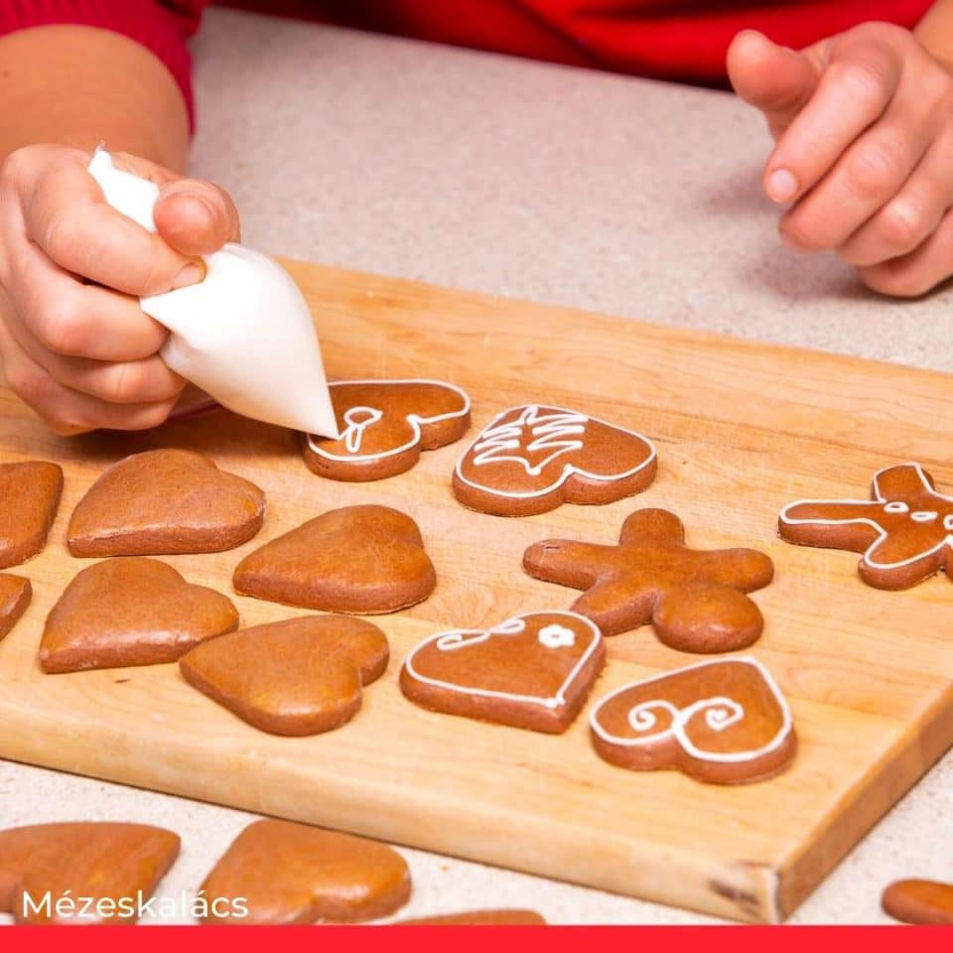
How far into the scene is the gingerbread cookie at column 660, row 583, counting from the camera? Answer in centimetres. Roughly 85.3 cm.
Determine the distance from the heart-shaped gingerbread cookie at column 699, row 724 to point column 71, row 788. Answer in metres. Roughly 0.220 m.
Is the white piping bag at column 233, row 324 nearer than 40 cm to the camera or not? No.
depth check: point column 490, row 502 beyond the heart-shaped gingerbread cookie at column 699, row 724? Yes.
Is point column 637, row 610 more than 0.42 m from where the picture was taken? Yes.
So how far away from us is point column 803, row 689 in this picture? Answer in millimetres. Roughly 814 mm.
